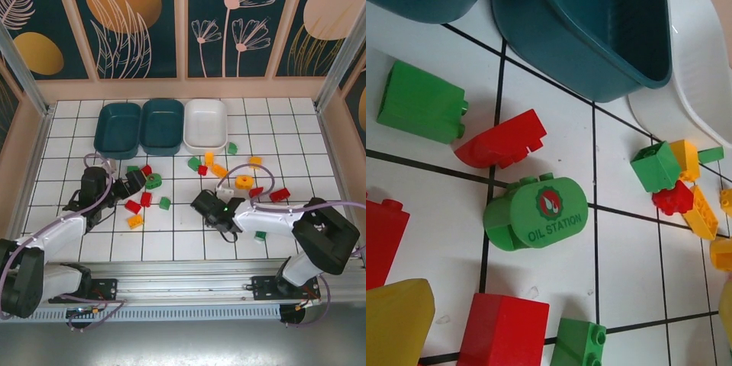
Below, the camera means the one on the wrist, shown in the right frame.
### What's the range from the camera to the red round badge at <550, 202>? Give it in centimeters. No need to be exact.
19cm

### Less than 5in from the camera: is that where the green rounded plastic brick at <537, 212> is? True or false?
false

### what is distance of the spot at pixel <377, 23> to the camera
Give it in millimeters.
177mm

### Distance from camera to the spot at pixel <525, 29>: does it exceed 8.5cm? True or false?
true

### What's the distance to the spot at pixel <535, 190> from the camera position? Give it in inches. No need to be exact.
7in

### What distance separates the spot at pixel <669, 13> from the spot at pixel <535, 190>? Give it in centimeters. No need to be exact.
24cm

